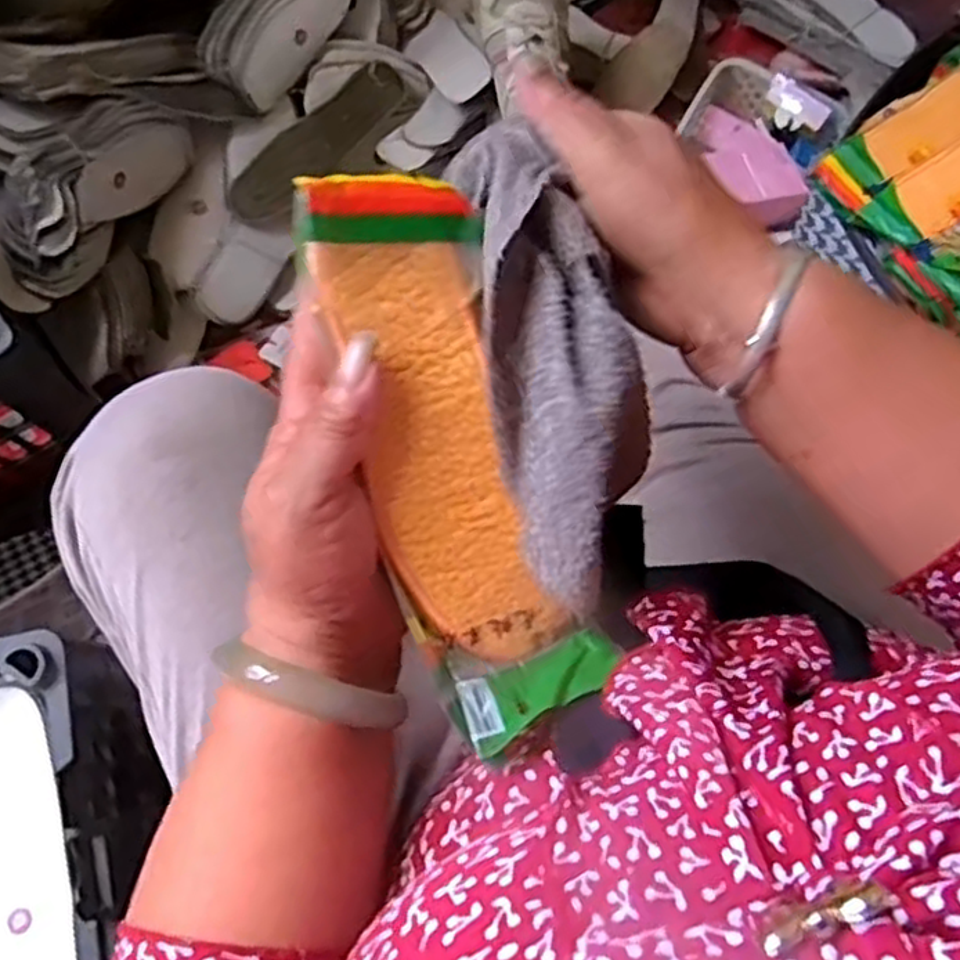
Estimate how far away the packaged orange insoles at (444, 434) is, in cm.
31.3
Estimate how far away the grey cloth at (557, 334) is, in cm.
31.9
